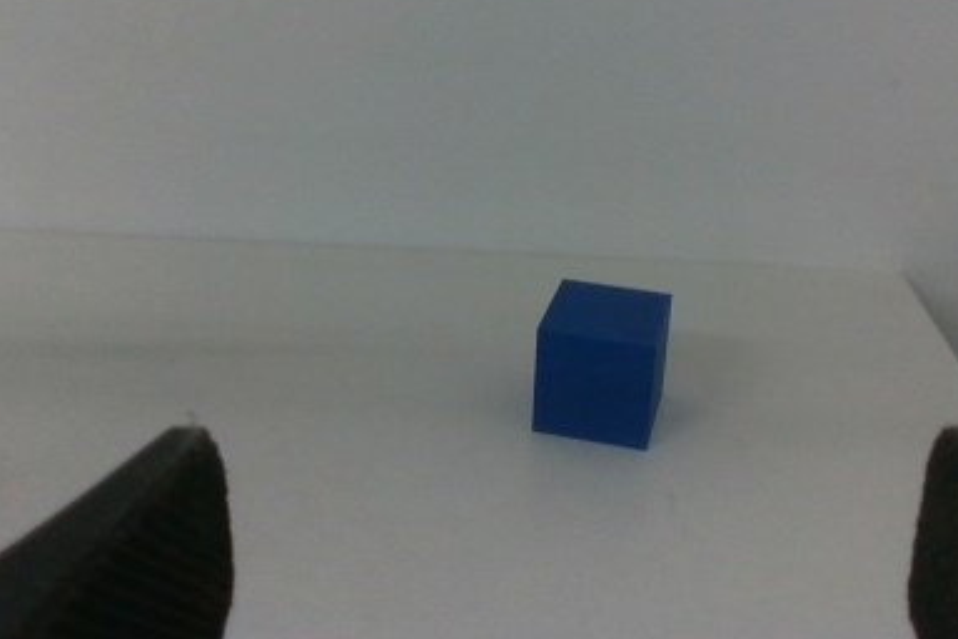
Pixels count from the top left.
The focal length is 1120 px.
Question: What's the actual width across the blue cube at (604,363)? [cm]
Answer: 5.4 cm.

